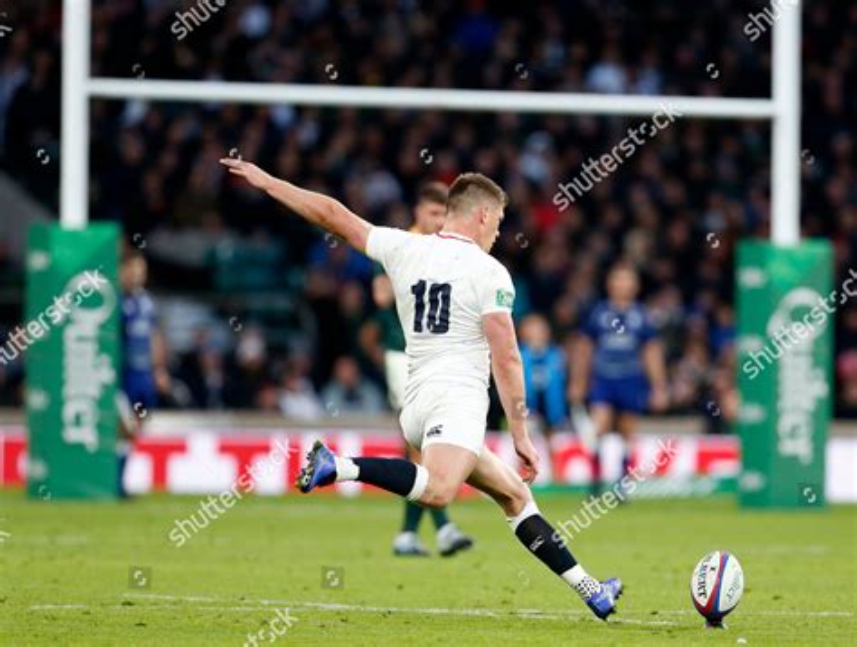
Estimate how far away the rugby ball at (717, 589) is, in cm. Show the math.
Edges: (717, 550), (717, 627)
True span ≈ 36.0 cm
Span in pixels = 627 - 550 = 77 px
Focal length ≈ 2060 px
Depth = focal length * true span / span in pixels = 2060 * 36.0 / 77 = 963.1 cm
